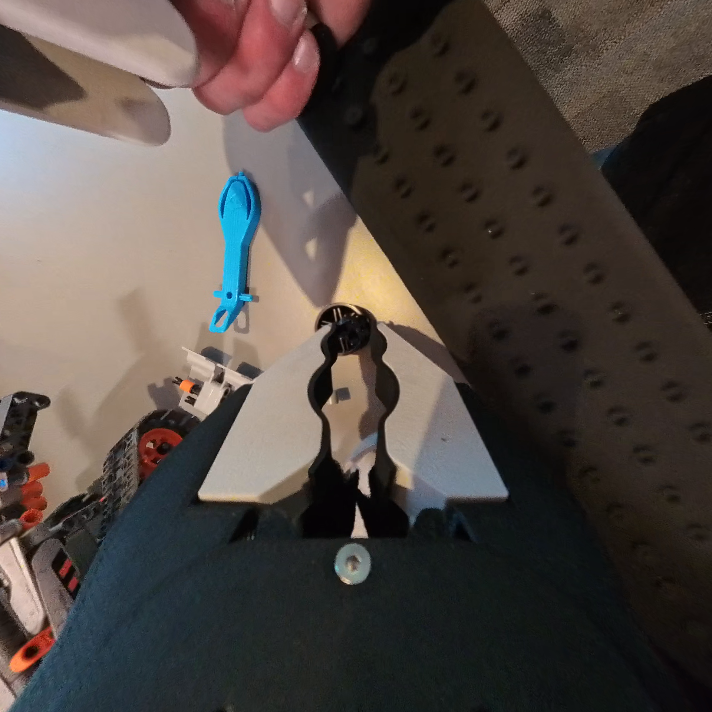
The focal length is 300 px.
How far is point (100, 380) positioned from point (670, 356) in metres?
0.364

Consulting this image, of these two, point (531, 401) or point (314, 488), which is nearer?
point (314, 488)

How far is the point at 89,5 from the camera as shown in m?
0.064

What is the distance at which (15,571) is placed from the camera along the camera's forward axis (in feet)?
0.414

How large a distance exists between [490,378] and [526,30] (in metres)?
1.100

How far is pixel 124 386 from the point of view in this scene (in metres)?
0.235

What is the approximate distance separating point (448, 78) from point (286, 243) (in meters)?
0.117

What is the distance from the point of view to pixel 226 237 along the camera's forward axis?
0.622 feet

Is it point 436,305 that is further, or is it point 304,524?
point 304,524

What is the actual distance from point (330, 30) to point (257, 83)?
46 millimetres

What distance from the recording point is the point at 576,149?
133mm

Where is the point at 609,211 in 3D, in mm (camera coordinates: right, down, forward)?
(114, -65, 134)

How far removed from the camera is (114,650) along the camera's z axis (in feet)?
0.133

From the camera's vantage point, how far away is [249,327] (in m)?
0.204

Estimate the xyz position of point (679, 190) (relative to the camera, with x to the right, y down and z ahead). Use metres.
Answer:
(0.187, -0.095, 0.172)

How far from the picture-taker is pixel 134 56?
71 millimetres

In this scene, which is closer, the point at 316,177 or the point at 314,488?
the point at 314,488
